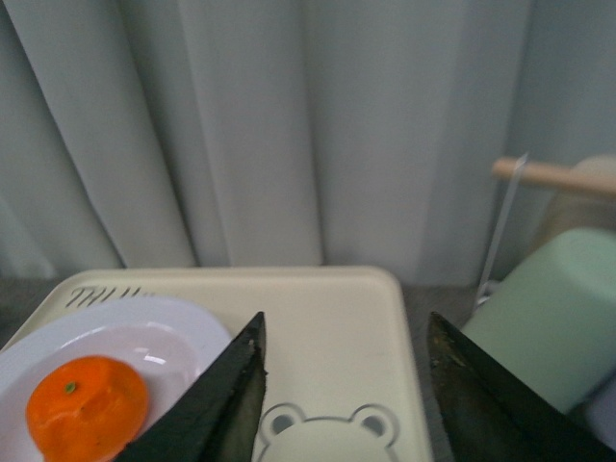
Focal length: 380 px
- What's the difference between how far point <129, 270> is and how far point <596, 75> is from the camera? In millimeters, please. Use a full sentence.
- The depth of point <129, 270> minus the depth of point <596, 75> comes out to 146 mm.
- For this photo, is point <150, 26> or point <190, 199> closer to the camera? Use a full sentence.
- For point <150, 26> versus point <190, 199>, closer to the camera is point <150, 26>.
- Farther one, point <569, 93> or point <424, 247>? Use a full sentence.
- Comparing point <569, 93> with point <424, 247>, the object at greater depth is point <424, 247>.
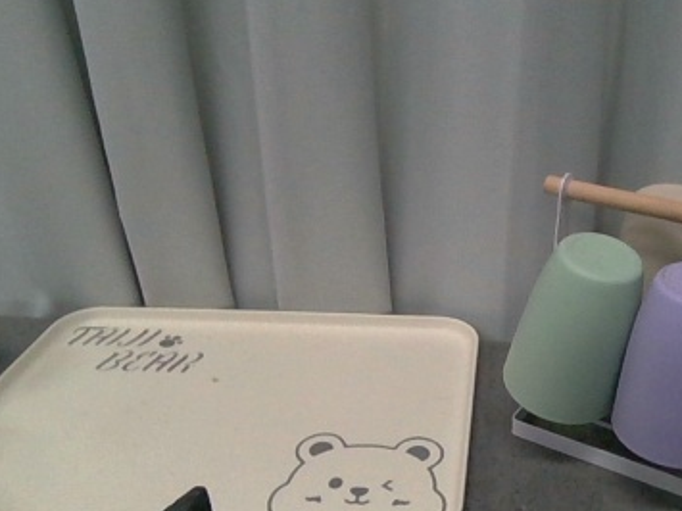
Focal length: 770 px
- What's the difference between how far point <189, 252> is and how far point <369, 22> is from the camera? In millimeters, please. Use a full sentence.
- The depth of point <189, 252> minus the depth of point <369, 22> comes out to 109 mm.
- For this photo, is point <196, 342> or point <95, 479> closer to the camera? Use a full sentence.
- For point <196, 342> versus point <95, 479>, closer to the camera is point <95, 479>.
